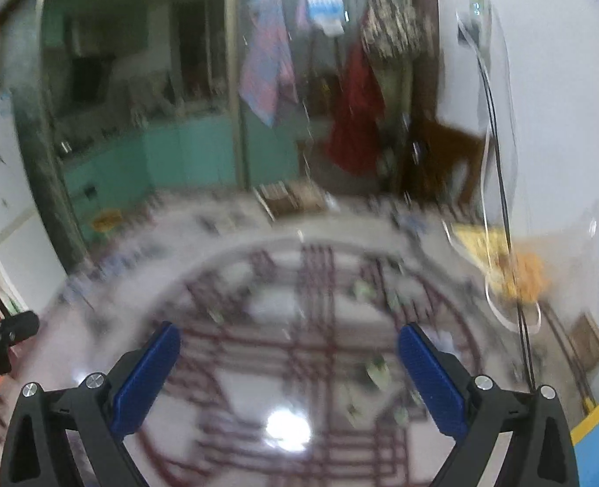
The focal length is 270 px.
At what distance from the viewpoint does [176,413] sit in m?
0.211

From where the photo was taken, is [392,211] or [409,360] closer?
[409,360]

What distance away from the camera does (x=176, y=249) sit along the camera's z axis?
0.455 m

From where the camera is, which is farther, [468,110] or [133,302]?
[468,110]

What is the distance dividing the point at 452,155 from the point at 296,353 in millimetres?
718

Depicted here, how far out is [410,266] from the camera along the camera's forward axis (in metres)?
0.415

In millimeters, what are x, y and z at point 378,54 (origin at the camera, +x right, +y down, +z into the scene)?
(251, -590, 661)

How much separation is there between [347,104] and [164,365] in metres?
0.969

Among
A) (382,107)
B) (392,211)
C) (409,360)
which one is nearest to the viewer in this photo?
(409,360)

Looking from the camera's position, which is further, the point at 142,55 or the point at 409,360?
the point at 142,55

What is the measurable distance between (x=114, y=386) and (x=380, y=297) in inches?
13.57

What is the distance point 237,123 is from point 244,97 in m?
0.121

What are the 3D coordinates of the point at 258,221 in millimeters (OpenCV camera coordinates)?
(-83, -44, 541)

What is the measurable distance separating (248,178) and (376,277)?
2.961 feet

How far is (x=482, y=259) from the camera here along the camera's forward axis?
1.372ft

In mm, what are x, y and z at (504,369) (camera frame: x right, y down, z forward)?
(258, 154, 235)

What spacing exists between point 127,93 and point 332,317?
11.968ft

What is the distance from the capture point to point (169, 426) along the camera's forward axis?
0.196m

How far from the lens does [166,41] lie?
2186mm

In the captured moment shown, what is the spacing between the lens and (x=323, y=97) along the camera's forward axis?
87.2cm

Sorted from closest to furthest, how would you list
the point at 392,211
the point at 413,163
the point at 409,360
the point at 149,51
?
1. the point at 409,360
2. the point at 392,211
3. the point at 413,163
4. the point at 149,51

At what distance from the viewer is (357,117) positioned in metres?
0.840

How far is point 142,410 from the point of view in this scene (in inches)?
2.55
